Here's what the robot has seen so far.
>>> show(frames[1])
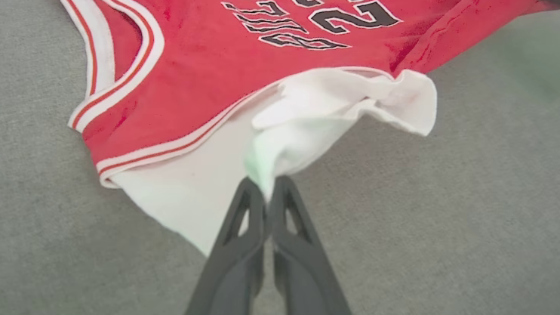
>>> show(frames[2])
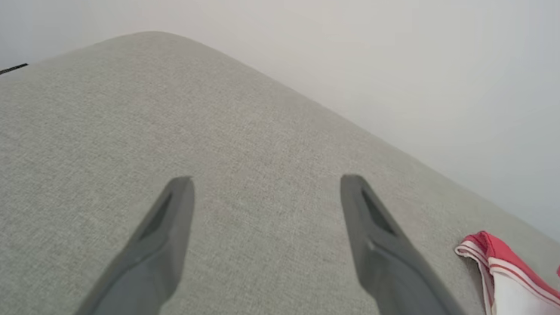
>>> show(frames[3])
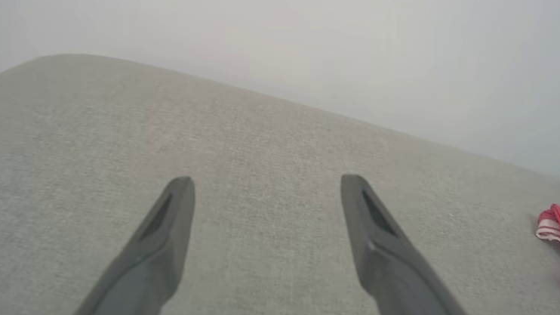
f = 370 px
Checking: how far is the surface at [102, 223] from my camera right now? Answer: 219 mm
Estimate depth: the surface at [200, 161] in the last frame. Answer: 272 mm
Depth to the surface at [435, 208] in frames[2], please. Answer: 363 mm
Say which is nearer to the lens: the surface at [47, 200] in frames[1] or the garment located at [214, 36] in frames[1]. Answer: the surface at [47, 200] in frames[1]
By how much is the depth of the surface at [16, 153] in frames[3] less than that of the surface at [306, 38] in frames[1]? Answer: 75 mm
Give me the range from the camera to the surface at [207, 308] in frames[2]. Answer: 219 mm
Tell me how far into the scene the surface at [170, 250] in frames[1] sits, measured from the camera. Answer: 216 mm
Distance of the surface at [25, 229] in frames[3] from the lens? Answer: 209 mm
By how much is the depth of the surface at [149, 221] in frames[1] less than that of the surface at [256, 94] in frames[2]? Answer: 195 mm
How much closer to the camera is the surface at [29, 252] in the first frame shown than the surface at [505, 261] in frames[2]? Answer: 118 mm
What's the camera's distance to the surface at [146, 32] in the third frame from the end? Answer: 282 mm
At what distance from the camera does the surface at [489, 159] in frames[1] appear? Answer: 297 mm
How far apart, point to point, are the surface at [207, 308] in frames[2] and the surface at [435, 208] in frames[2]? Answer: 242 mm
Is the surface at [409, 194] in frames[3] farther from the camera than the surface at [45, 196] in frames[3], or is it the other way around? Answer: the surface at [409, 194] in frames[3]
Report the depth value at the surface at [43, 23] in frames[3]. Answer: 561 mm
